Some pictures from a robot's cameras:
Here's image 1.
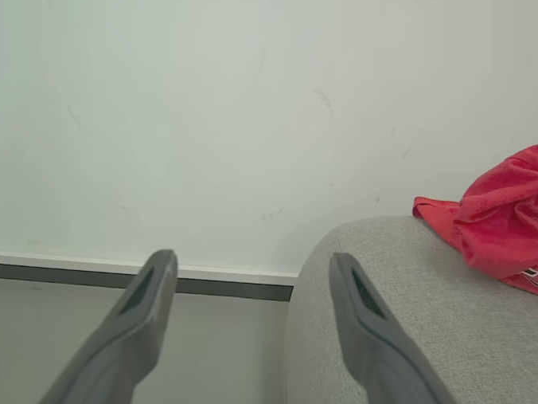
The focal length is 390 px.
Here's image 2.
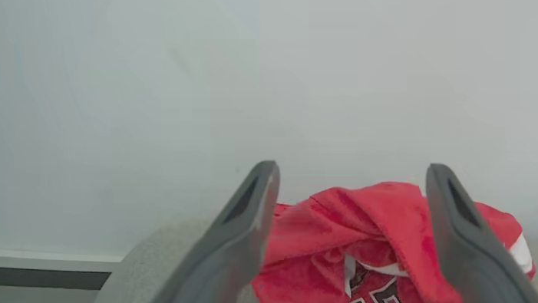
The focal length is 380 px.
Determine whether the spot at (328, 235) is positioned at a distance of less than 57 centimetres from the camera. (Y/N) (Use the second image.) Y.
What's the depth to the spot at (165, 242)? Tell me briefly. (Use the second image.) The depth of the spot at (165, 242) is 39.5 centimetres.
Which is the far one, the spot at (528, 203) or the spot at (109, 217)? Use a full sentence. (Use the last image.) Of the two, the spot at (528, 203) and the spot at (109, 217), the farther is the spot at (528, 203).
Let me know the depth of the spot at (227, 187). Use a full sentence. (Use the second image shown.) The spot at (227, 187) has a depth from the camera of 68.0 centimetres.
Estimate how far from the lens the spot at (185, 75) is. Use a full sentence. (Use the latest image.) The camera is separated from the spot at (185, 75) by 58.6 centimetres.
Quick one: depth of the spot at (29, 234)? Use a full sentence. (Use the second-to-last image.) Judging by eye, the spot at (29, 234) is 77.9 centimetres from the camera.
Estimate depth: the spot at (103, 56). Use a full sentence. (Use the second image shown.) The camera is separated from the spot at (103, 56) by 56.5 centimetres.
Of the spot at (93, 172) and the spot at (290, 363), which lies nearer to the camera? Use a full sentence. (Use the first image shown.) Of the spot at (93, 172) and the spot at (290, 363), the one in front from the camera's view is the spot at (290, 363).
